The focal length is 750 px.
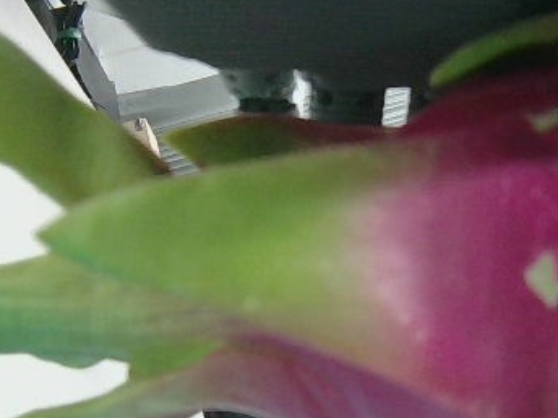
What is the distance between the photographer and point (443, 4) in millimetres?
80

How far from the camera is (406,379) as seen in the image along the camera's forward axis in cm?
7.9

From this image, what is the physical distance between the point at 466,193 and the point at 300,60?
0.092ft

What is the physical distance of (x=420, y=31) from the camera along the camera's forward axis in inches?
3.34

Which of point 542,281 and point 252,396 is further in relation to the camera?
point 252,396

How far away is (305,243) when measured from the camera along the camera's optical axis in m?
0.081

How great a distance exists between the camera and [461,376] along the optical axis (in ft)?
0.249

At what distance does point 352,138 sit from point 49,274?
0.155 ft

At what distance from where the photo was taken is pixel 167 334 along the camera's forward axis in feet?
0.338

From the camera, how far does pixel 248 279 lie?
0.082 meters

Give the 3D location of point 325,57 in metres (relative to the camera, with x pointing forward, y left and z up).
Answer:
(0.091, -0.006, 0.018)

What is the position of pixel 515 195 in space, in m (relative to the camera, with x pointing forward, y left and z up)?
(0.075, -0.024, 0.001)

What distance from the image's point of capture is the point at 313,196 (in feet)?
0.272

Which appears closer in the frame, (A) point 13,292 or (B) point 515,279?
(B) point 515,279

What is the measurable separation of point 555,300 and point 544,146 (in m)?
0.016

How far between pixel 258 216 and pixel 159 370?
37 mm

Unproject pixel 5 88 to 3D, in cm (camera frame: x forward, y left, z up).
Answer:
(11.0, 3.8, 1.6)

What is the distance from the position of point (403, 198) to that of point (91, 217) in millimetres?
37

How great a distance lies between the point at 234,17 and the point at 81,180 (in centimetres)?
4.0

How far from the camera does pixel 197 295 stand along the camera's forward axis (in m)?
0.086

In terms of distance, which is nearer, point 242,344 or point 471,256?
point 471,256
